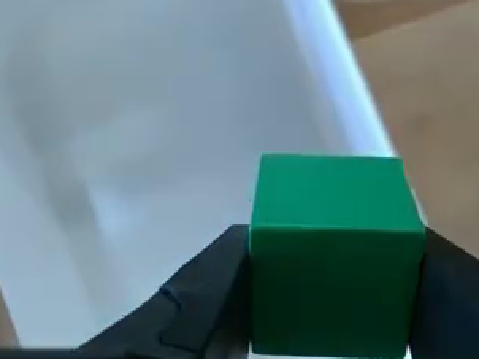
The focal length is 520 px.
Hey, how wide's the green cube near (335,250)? About 30 mm, judging by the image.
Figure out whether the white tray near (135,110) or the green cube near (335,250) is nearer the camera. the green cube
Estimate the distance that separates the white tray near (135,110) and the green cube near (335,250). ~169 mm
